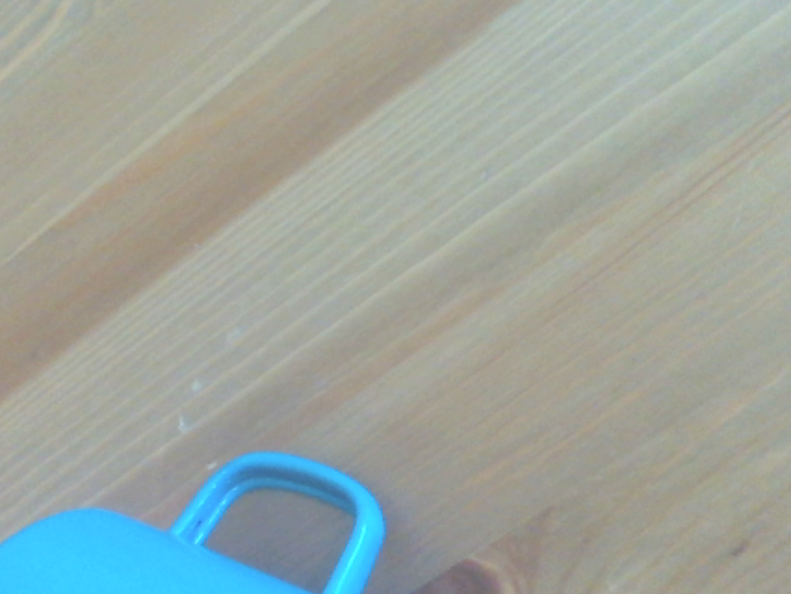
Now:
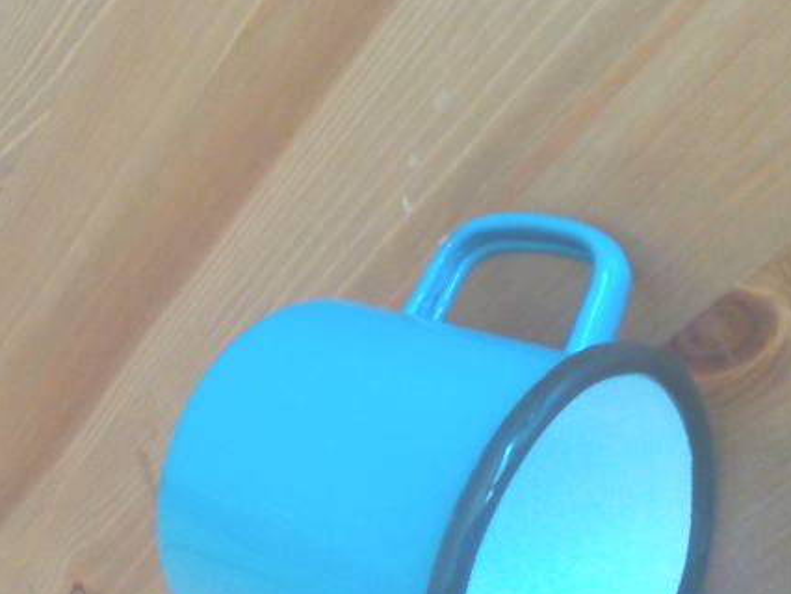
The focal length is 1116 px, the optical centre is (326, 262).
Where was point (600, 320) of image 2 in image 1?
[355, 570]
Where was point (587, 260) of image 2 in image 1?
[348, 511]
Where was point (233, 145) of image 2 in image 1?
[14, 333]
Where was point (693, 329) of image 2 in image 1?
[427, 591]
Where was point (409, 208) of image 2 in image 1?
[184, 430]
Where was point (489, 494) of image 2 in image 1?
out of view
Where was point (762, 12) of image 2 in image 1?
[522, 326]
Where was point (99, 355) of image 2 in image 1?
out of view
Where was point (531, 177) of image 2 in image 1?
[306, 424]
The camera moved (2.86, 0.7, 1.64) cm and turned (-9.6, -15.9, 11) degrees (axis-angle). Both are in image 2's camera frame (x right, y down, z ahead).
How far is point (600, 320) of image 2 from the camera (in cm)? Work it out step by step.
In image 1: (355, 570)
Lens distortion: small
Without the rotation = (355, 570) rotated by (9.6, 15.9, -11) degrees = (711, 345)
Shift in x = 711 − 600 = 111 px
Pixels from centre = 711 − 326 = 385 px
Depth = (focal length × move right − pixels from centre × move ahead) ÷ shift = (1116 × 2.86 − 385 × 1.64) ÷ 111 = (3191.76 − 631.4) ÷ 111 = 2560.36 ÷ 111 = 23.1 cm
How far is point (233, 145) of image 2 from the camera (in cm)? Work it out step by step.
In image 1: (14, 333)
Lens distortion: small
Without the rotation = (14, 333) rotated by (9.6, 15.9, -11) degrees = (331, 173)
Shift in x = 331 − 233 = 98 px
Pixels from centre = 331 − 326 = 5 px
Depth = (focal length × move right − pixels from centre × move ahead) ÷ shift = (1116 × 2.86 − 5 × 1.64) ÷ 98 = (3191.76 − 8.2) ÷ 98 = 3183.56 ÷ 98 = 32.5 cm
